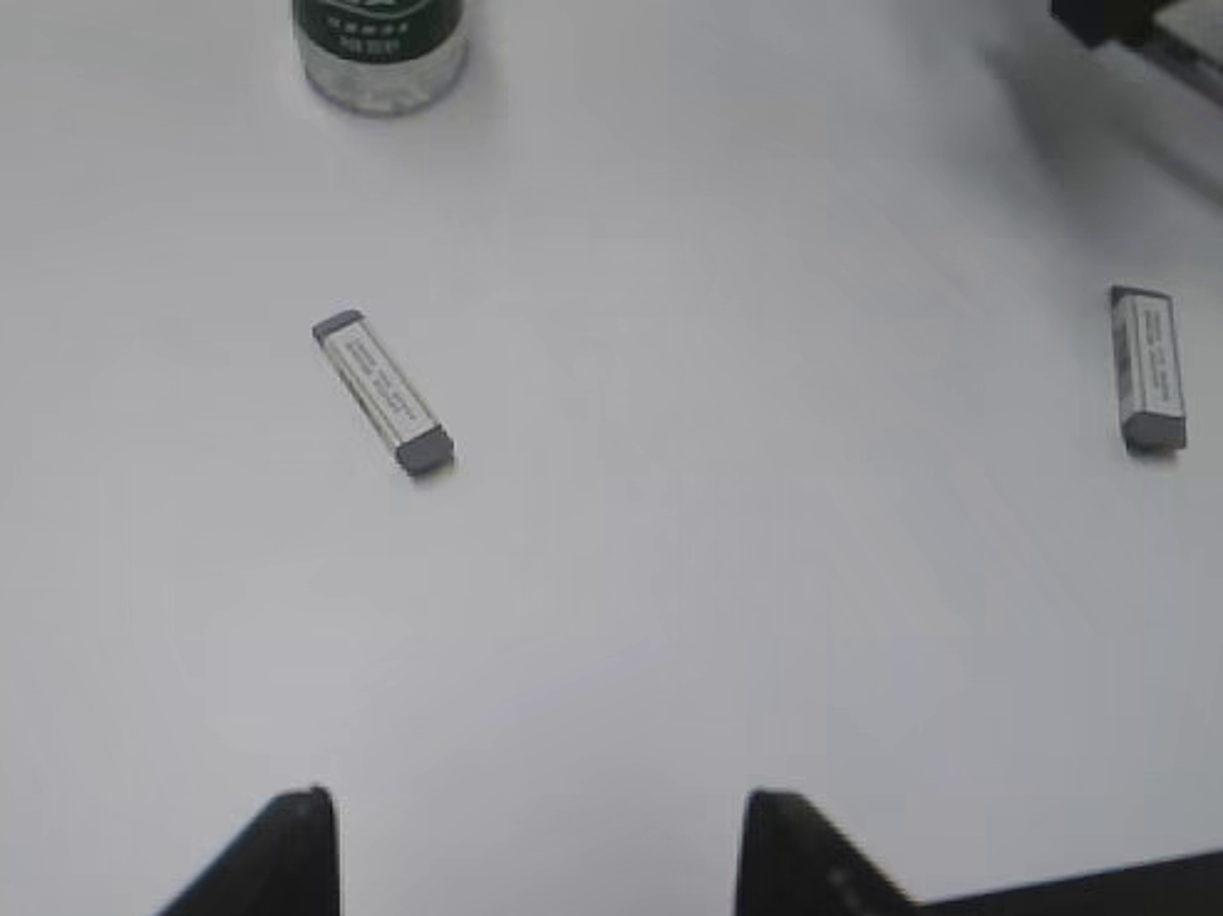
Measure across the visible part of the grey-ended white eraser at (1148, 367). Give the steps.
Real size ≈ 1.9 cm
Opposite edges: (1118, 370), (1180, 365)
Size in the image = √((1180 − 1118)² + (370 − 365)²) = 62 px
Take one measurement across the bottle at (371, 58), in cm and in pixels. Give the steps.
Real size ≈ 5.5 cm
Opposite edges: (303, 58), (465, 58)
Size in the image = 465 − 303 = 162 px
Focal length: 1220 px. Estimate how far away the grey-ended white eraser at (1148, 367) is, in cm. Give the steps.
Depth = focal length × real size / size in the image = 1220 × 1.9 / 62 = 37.4 cm
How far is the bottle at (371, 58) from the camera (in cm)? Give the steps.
Depth = focal length × real size / size in the image = 1220 × 5.5 / 162 = 41.4 cm
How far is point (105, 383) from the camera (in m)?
0.375
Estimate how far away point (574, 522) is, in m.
0.361
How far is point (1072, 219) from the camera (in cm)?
41.9
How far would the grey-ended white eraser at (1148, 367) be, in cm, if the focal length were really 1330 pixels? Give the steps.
Depth = focal length × real size / size in the image = 1330 × 1.9 / 62 = 40.8 cm
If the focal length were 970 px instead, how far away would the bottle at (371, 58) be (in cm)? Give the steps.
Depth = focal length × real size / size in the image = 970 × 5.5 / 162 = 32.9 cm
